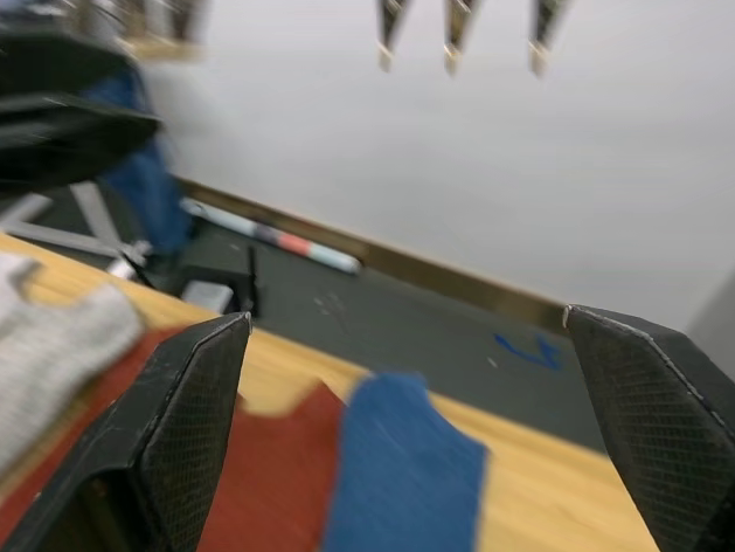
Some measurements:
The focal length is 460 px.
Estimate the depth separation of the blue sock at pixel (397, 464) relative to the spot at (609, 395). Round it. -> around 19 cm
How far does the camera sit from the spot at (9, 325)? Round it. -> around 34 cm
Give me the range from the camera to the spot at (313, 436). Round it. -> around 29 cm
